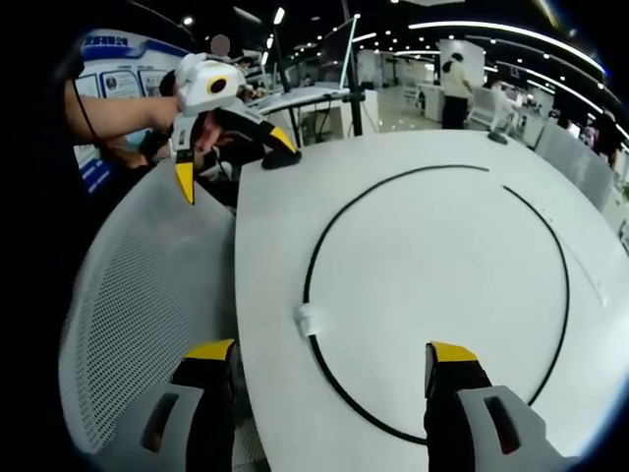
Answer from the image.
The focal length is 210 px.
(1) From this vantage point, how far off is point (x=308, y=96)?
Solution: About 0.446 m
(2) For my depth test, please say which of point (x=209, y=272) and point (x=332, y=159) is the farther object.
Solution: Point (x=332, y=159)
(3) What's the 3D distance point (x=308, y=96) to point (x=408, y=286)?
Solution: About 0.512 m
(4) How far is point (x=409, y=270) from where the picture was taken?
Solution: About 0.228 m
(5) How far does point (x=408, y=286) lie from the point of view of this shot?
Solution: About 0.215 m
